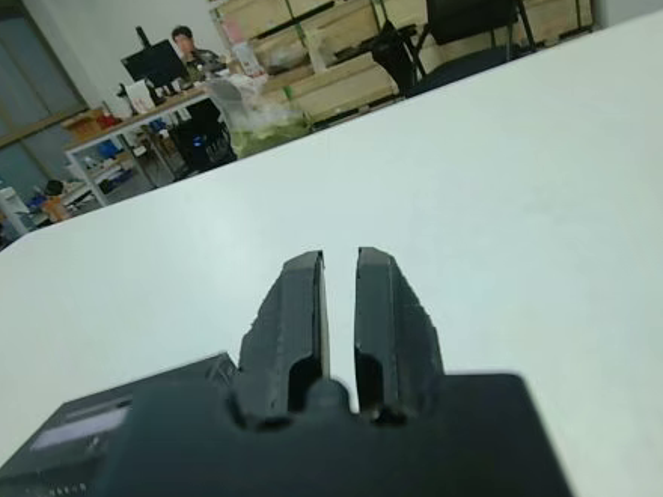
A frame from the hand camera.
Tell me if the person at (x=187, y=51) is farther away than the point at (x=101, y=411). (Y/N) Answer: Y.
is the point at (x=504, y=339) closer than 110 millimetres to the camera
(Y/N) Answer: N.
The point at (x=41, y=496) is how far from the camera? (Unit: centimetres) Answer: Somewhere near 19.9 centimetres.
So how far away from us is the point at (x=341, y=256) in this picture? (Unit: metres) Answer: 0.326 metres, roughly.
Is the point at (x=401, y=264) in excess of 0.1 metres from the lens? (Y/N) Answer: Y.
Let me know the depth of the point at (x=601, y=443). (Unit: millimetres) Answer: The depth is 143 millimetres.
